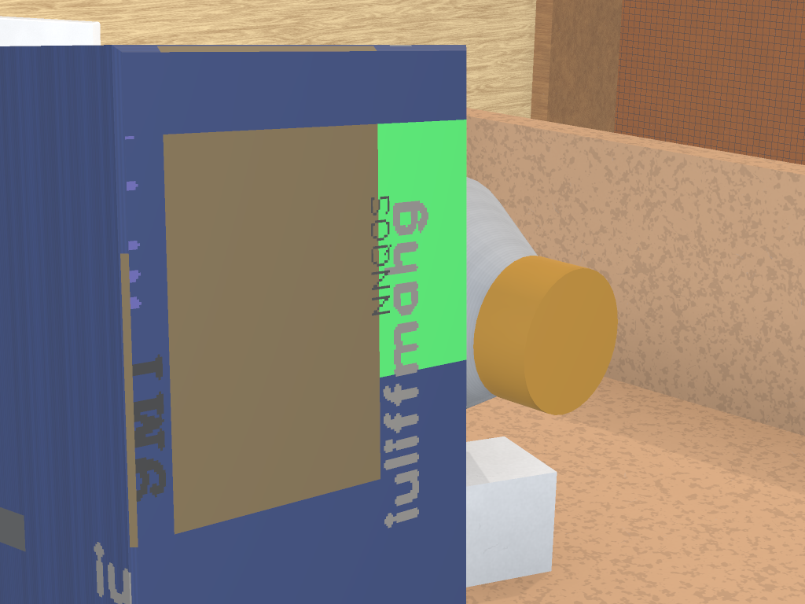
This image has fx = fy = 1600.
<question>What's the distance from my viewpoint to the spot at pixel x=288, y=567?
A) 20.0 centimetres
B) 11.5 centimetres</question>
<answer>A</answer>
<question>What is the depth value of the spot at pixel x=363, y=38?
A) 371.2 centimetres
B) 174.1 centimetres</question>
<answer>A</answer>
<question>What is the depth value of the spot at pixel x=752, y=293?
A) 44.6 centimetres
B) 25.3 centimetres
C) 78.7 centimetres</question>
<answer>A</answer>
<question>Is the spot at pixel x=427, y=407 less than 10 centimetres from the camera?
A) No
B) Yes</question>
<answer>A</answer>
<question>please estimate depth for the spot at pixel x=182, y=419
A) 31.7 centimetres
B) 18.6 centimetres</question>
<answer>B</answer>
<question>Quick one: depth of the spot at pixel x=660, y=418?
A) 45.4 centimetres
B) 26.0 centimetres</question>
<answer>A</answer>
